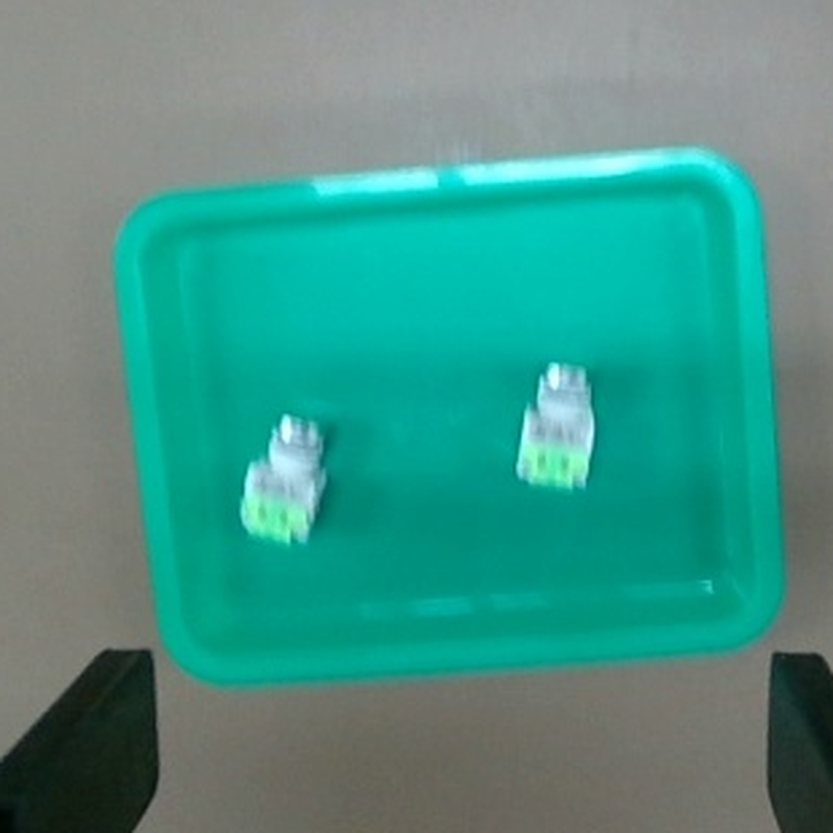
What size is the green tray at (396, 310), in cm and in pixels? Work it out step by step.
Actual size: about 32.7 cm
Edges: (137, 443), (769, 395)
Size in pixels = sqrt((769 - 137)^2 + (443 - 395)^2) = 634 px
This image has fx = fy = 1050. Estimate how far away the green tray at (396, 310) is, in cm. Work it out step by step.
Distance = focal length * actual size / size in pixels = 1050 * 32.7 / 634 = 54.2 cm
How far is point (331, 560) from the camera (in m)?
0.58
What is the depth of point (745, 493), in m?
0.54
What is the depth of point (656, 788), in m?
0.59
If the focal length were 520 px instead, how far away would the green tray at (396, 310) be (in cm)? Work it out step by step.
Distance = focal length * actual size / size in pixels = 520 * 32.7 / 634 = 26.8 cm
